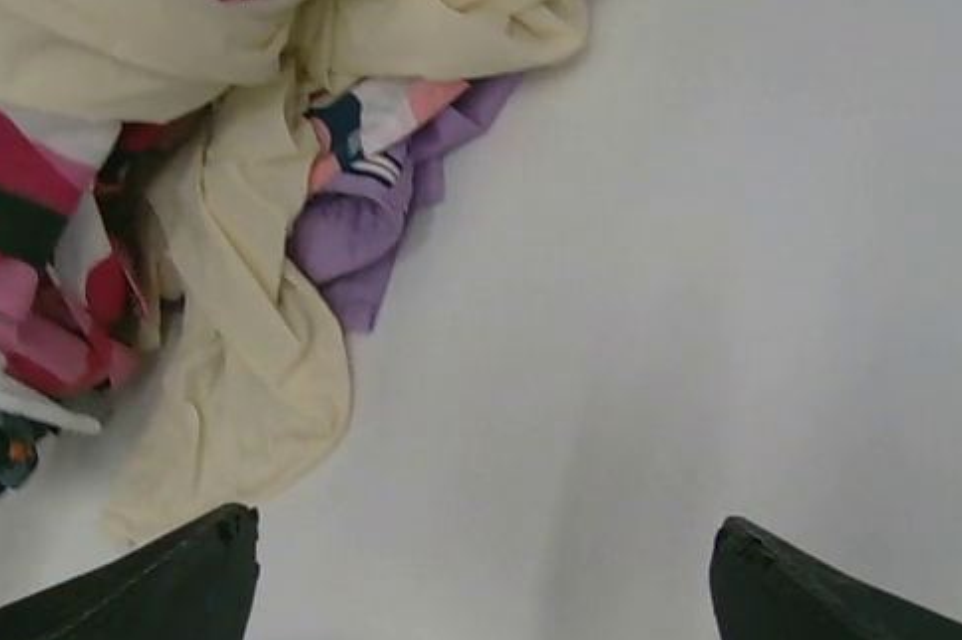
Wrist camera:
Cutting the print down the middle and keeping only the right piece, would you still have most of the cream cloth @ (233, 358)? no
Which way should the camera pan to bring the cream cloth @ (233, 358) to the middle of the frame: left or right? left
